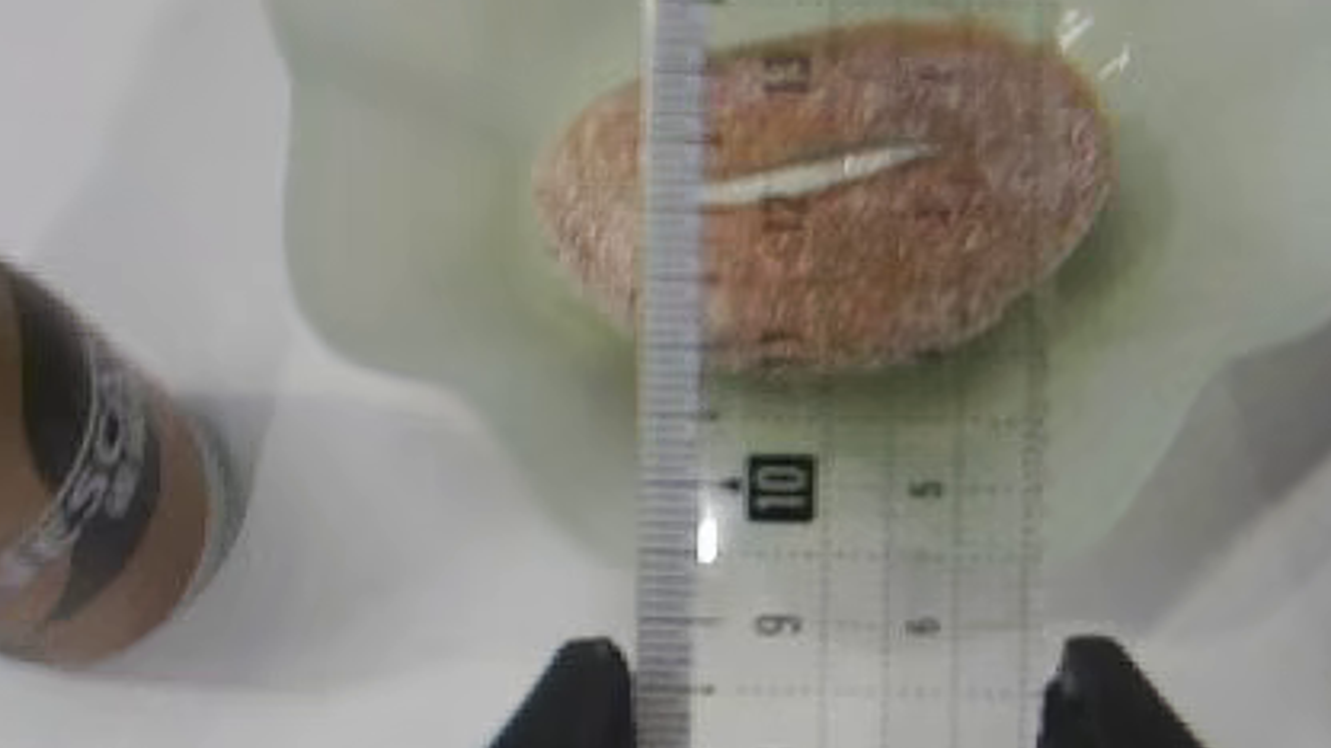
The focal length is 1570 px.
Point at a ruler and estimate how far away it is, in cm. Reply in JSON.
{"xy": [843, 529], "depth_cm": 11.6}
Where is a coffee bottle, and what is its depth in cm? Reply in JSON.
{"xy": [17, 497], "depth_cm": 25.0}
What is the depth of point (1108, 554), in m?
0.324
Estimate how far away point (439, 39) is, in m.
0.332
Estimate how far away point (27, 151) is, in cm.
35.7
